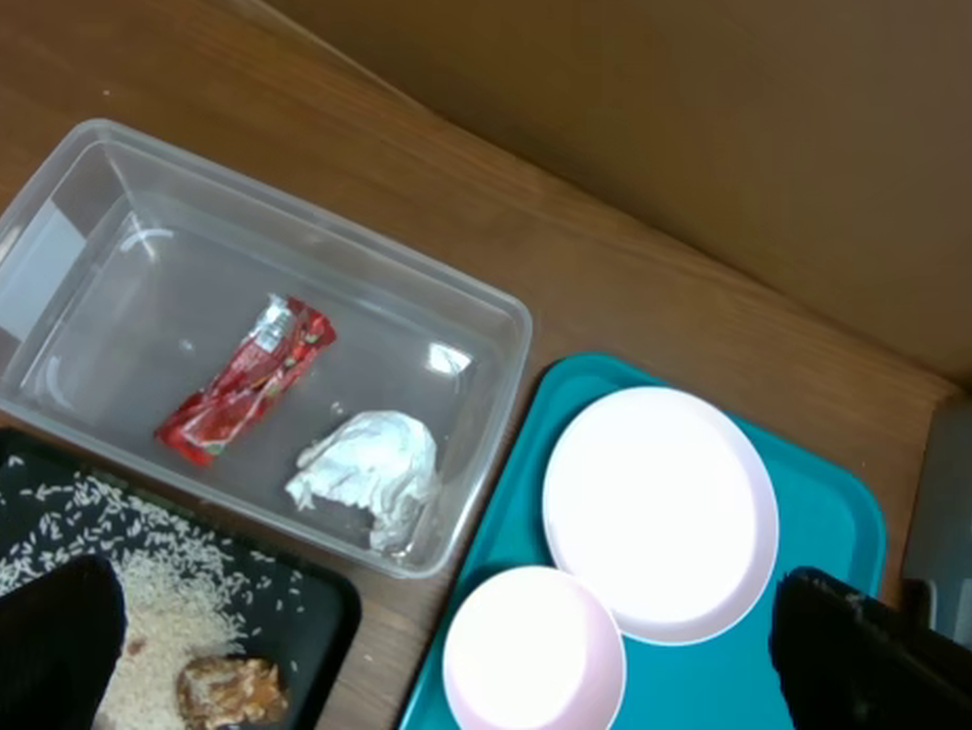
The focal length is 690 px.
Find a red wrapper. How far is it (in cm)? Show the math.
Pixel: (291, 333)
Opposite edges: (184, 455), (310, 308)
Apparent span = √((310 - 184)² + (455 - 308)²) = 194 px
Actual span ≈ 13.0 cm
Depth = focal length × actual span / apparent span = 690 × 13.0 / 194 = 46.2 cm
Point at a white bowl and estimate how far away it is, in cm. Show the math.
Pixel: (661, 518)
Opposite edges: (572, 422), (754, 603)
Apparent span = √((754 - 572)² + (603 - 422)²) = 257 px
Actual span ≈ 18.9 cm
Depth = focal length × actual span / apparent span = 690 × 18.9 / 257 = 50.7 cm
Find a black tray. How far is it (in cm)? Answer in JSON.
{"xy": [301, 611], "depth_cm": 46.1}
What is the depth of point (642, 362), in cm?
56.5
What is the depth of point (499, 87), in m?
0.537
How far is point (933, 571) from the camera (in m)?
0.528
